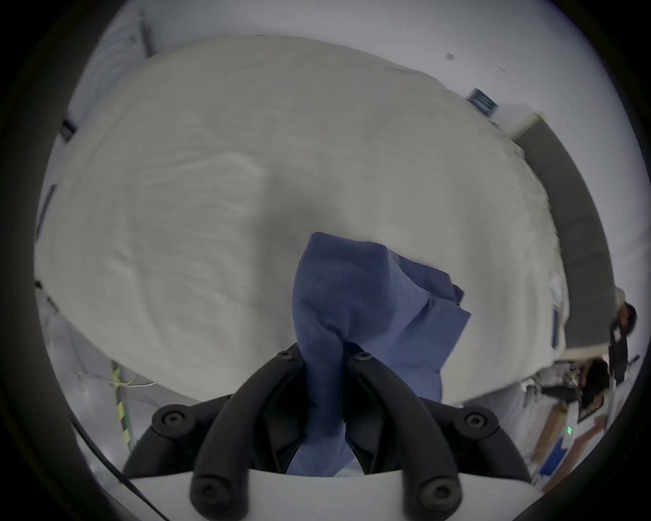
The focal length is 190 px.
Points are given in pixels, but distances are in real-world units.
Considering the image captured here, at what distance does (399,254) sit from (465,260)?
0.454 feet

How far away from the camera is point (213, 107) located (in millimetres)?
224

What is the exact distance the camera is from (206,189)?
0.635 ft

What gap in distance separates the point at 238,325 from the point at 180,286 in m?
0.077

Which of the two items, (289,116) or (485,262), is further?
(485,262)

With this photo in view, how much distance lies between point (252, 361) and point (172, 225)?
7.01 inches

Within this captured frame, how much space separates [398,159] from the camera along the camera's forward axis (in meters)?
0.270

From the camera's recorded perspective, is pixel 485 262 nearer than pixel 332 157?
No

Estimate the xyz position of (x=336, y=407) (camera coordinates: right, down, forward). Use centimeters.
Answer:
(0.6, 7.8, 8.3)

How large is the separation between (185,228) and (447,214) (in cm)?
37.0

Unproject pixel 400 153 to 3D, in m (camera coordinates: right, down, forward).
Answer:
(0.125, -0.181, 0.276)

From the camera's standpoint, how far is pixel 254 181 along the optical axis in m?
0.208

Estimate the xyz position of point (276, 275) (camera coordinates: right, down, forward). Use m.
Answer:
(-0.050, 0.015, 0.190)

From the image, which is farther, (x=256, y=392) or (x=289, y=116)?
(x=289, y=116)

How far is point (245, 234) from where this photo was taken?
0.192 metres

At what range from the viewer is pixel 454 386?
20.5cm

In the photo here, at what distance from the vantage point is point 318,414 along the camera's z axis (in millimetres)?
80

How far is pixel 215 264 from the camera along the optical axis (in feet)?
0.586

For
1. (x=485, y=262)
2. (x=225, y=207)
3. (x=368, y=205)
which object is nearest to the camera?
(x=225, y=207)

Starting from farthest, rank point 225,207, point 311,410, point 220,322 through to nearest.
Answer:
1. point 225,207
2. point 220,322
3. point 311,410

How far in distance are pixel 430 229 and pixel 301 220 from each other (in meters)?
0.185

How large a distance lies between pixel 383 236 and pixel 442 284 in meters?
0.109

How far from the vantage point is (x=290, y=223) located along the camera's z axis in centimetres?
20.5
